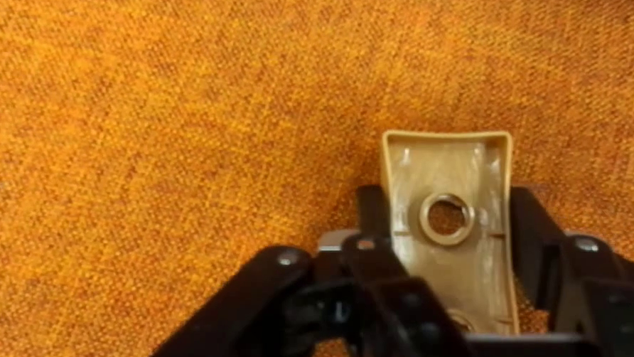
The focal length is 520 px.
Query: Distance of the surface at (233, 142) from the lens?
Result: Somewhere near 6.9 inches.
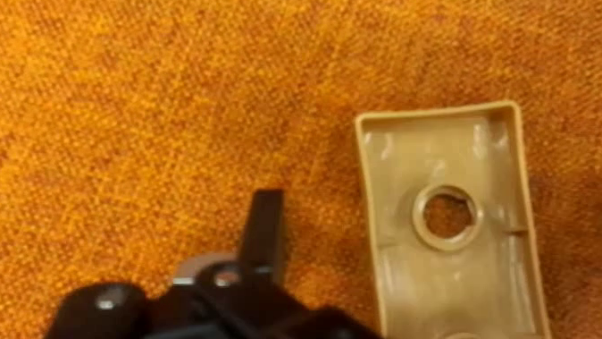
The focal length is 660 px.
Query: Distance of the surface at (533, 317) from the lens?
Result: Somewhere near 6.1 inches.
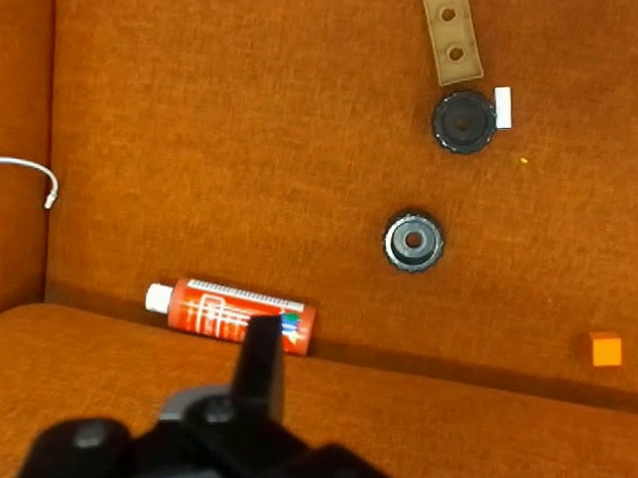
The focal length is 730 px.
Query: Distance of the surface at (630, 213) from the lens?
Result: Somewhere near 27.2 inches.
